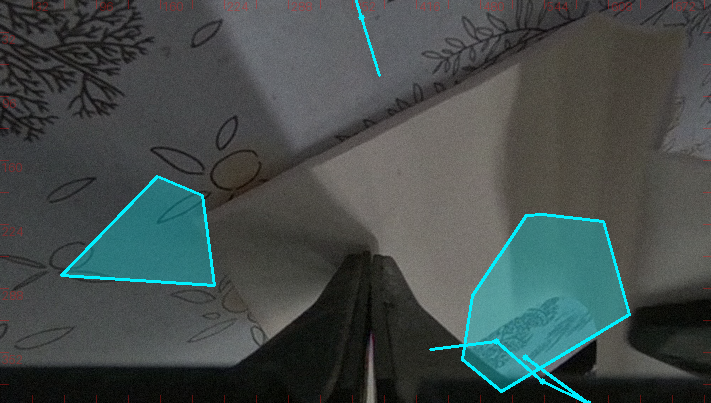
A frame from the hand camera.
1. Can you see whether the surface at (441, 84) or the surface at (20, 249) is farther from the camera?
Seen from the camera, of the surface at (441, 84) and the surface at (20, 249) the further one is the surface at (441, 84).
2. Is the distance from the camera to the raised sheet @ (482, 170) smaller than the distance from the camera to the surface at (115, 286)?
no
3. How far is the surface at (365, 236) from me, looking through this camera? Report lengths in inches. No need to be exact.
Relative to the camera, the surface at (365, 236) sits at a depth of 6 inches.
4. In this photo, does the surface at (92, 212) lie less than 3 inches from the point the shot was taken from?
no
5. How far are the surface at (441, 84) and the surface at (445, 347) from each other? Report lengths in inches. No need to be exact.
The segment joining the surface at (441, 84) and the surface at (445, 347) has a length of 2 inches.
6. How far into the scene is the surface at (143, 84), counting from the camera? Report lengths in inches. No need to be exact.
The camera is separated from the surface at (143, 84) by 4 inches.
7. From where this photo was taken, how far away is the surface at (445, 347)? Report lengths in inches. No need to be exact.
Seen from the camera, the surface at (445, 347) lies at a depth of 3 inches.
